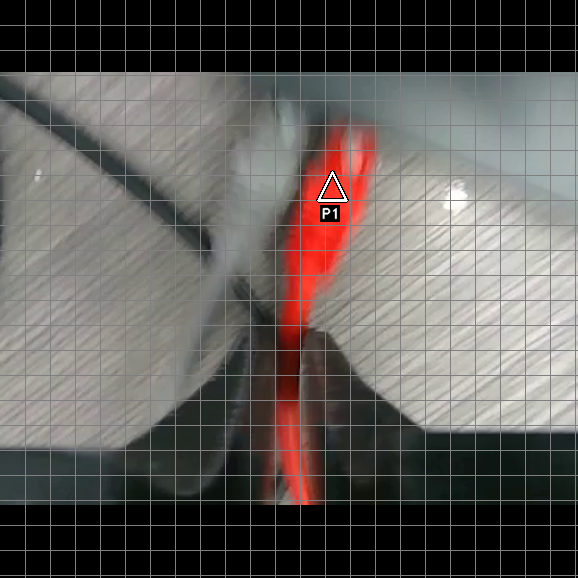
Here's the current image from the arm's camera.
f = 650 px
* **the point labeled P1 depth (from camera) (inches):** 5.6
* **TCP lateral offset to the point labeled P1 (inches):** right 0.4
